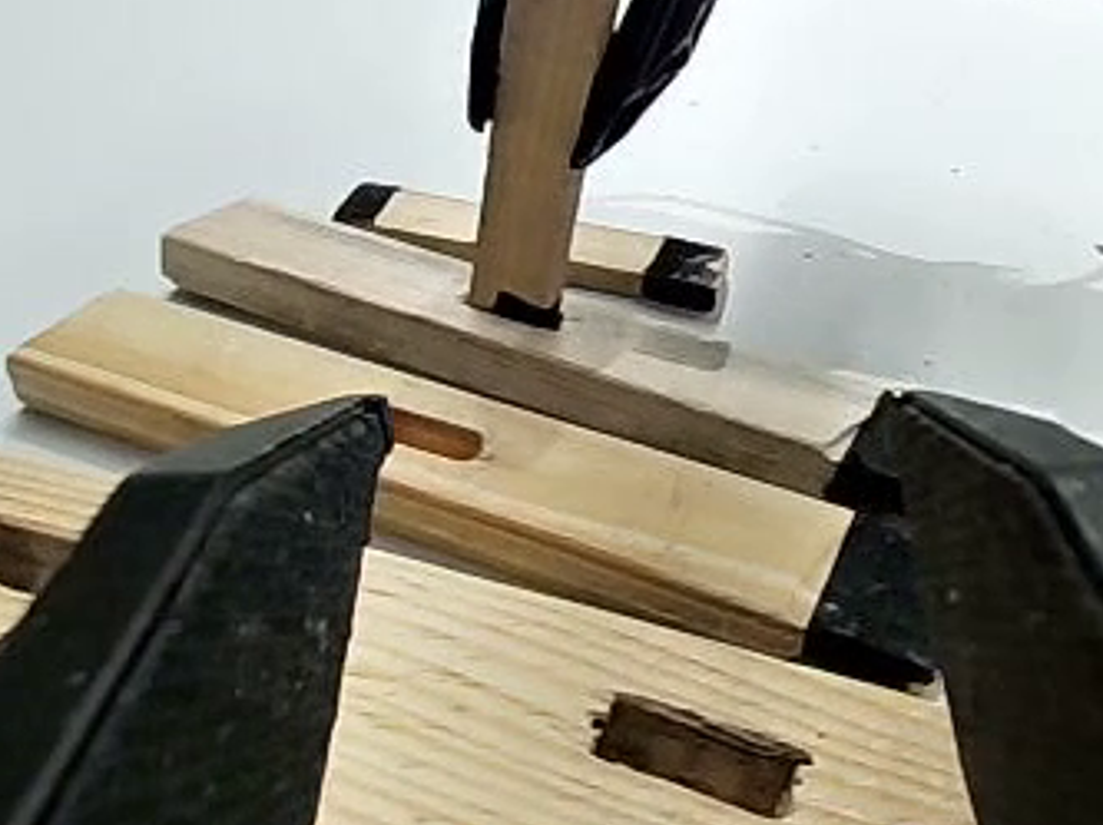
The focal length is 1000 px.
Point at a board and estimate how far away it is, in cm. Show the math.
Location: (561, 508)
Edges: (27, 344), (822, 589)
Apparent size = √((822 − 27)² + (589 − 344)²) = 832 px
True size ≈ 20.7 cm
Depth = focal length × true size / apparent size = 1000 × 20.7 / 832 = 24.9 cm
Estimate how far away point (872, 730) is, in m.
0.190
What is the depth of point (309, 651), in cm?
8.1
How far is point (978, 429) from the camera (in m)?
0.082
